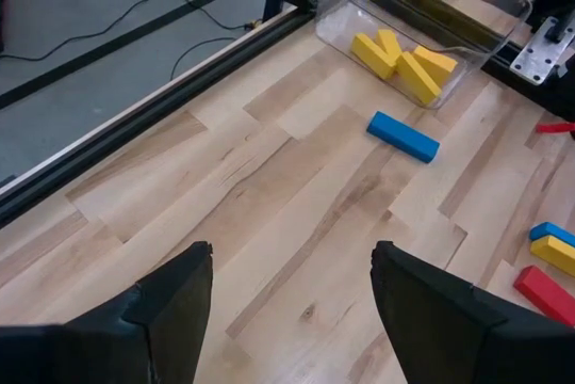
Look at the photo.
### As a shutter curtain closes across the frame starting from the right, which is hidden last, the red block @ 558,304 or the blue block @ 388,128?
The blue block

### Would moving the red block @ 558,304 a bit to the right, as the camera sees it, bring it sideways closer to the blue block @ 388,128?
No

